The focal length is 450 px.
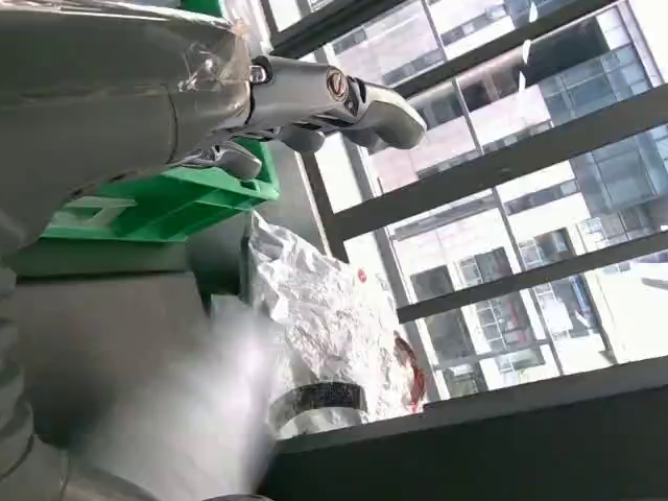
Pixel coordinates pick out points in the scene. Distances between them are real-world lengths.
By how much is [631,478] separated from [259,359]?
0.247m

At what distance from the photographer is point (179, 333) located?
0.320 m

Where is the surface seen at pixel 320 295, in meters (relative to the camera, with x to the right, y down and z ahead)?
(-0.013, 0.044, 0.431)

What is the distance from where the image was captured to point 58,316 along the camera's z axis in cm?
23.6

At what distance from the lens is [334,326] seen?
1.341 feet

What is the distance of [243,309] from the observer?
38.9cm

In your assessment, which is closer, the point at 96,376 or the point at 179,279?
the point at 96,376

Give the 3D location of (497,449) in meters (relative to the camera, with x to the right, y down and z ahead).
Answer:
(0.081, 0.100, 0.224)

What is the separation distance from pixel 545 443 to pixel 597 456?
0.022 m

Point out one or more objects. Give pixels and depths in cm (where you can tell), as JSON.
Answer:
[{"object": "green box", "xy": [170, 199], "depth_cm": 29.0}, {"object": "parcel", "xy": [191, 416]}]

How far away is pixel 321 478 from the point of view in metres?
0.262

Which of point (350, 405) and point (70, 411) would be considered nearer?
point (70, 411)

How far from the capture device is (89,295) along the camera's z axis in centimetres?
25.9

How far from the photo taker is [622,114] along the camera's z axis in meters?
1.554

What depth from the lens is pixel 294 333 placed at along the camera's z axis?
377 mm

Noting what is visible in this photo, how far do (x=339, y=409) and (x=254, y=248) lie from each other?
161 mm
